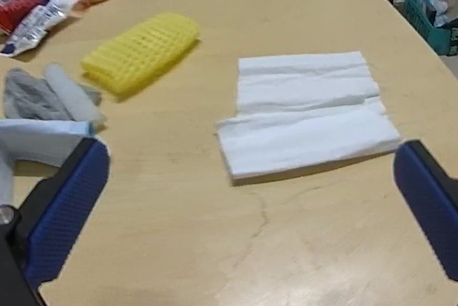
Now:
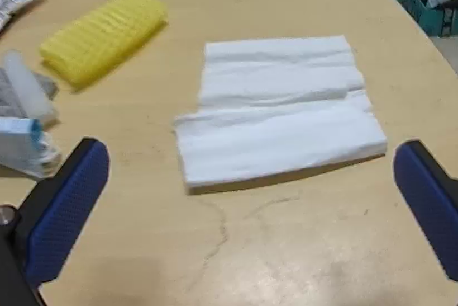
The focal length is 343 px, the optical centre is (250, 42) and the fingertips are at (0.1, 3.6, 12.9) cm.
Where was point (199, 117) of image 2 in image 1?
[238, 120]
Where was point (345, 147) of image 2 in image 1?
[367, 143]
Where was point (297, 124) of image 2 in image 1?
[324, 126]
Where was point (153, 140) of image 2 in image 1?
[197, 140]
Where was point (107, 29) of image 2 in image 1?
[148, 45]
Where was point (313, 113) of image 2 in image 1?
[337, 116]
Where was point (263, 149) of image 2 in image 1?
[296, 146]
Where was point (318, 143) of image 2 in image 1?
[343, 140]
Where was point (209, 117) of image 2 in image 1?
[247, 120]
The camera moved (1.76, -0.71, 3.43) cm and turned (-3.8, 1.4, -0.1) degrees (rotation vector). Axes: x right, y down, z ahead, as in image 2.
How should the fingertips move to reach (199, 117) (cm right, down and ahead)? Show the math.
In image 1: (238, 120)
Lens distortion: small
Corrected for the turn = (238, 120) rotated by (3.8, -1.4, 0.1) degrees = (230, 96)
Shift in x = 230 - 199 = 31 px
Pixels from centre = 230 - 250 = -20 px
Depth = (focal length * move right - pixels from centre * move ahead) / shift = (343 * 1.76 - (-20) * 3.43) / 31 = (603.68 - (-68.6)) / 31 = 672.28 / 31 = 21.7 cm
Right of the camera ≈ -3.4 cm
Down from the camera ≈ 4.8 cm
From the fingertips = (right, down, depth) - fingertips = (-3.4, 4.8, 21.7) - (0.1, 3.6, 12.9) = (-3.5, 1.2, 8.8) cm
If I closed now, would that point be between the fingertips? no
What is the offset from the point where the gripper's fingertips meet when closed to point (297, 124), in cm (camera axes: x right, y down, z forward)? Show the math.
In image 1: (324, 126)
Lens distortion: small
Corrected for the turn = (324, 126) rotated by (3.8, -1.4, 0.1) degrees = (314, 102)
Shift in y = 102 - 124 = -22 px
Pixels from centre = 102 - 42 = 60 px
Depth = (focal length * move down - pixels from centre * move ahead) / shift = (343 * (-0.71) - 60 * 3.43) / (-22) = (-243.53 - 205.8) / (-22) = -449.33 / (-22) = 20.4 cm
Right of the camera = (x - centre x) * depth / focal length = (297 - 250) * 20.4 / 343 = 2.8 cm
Down from the camera = (y - centre y) * depth / focal length = (124 - 42) * 20.4 / 343 = 4.9 cm
From the fingertips = (right, down, depth) - fingertips = (2.8, 4.9, 20.4) - (0.1, 3.6, 12.9) = (2.7, 1.3, 7.5) cm
If I closed now, would that point be between the fingertips? no
